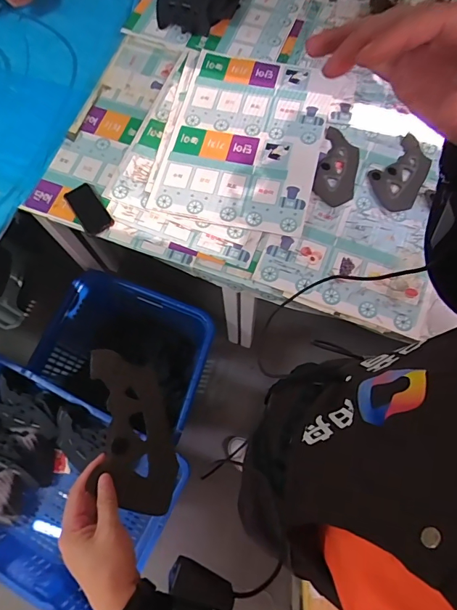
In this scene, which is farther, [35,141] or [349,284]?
[35,141]

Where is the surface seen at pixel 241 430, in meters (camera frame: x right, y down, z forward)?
(0.054, 0.502, 1.622)

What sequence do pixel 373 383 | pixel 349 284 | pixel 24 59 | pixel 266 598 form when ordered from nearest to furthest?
pixel 373 383 < pixel 349 284 < pixel 24 59 < pixel 266 598

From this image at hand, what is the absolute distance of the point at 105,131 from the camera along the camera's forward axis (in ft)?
3.698

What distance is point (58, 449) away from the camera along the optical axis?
1.171m

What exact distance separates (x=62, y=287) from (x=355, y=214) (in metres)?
1.385

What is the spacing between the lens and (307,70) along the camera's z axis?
120.3 cm

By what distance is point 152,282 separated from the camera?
174.8cm

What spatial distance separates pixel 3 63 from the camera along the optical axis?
1223 mm

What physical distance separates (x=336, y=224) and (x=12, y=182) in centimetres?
83.5

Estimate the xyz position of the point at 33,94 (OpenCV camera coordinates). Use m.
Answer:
(-0.563, -0.605, 1.170)

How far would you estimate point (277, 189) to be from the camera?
1033 millimetres

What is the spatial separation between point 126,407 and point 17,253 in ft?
4.887

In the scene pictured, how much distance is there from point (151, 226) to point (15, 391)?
2.034 feet

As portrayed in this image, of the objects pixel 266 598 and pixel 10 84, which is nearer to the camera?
pixel 10 84

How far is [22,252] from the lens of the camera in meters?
1.744

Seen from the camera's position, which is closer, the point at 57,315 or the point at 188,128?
the point at 188,128

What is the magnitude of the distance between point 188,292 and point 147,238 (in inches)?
29.18

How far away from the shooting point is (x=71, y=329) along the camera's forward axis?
4.786 feet

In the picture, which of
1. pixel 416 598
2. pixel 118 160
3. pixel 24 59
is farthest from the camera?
pixel 24 59

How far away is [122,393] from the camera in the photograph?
51.2cm

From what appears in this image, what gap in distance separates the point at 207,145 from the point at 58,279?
109.2cm

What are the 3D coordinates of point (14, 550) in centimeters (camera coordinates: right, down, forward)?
(-56.5, 64.9, 107.4)
